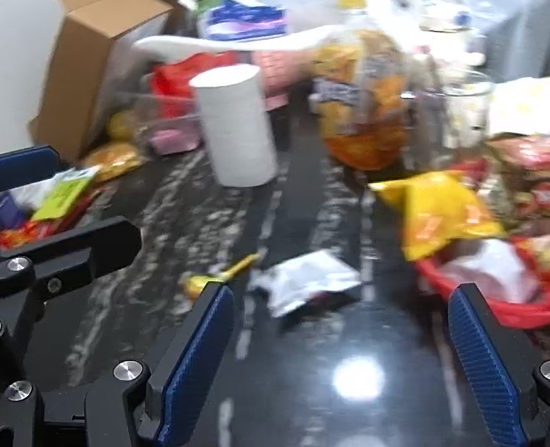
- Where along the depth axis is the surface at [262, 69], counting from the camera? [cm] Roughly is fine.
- Estimated at 64 centimetres.
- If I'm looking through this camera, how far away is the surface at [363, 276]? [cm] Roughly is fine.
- Roughly 34 centimetres from the viewpoint.
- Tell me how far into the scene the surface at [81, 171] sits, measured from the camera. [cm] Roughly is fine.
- 53 centimetres from the camera.
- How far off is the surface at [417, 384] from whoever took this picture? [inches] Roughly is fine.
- The camera is 10 inches from the surface at [417, 384].
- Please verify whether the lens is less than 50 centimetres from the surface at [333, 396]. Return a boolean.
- true
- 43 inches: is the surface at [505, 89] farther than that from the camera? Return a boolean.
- false
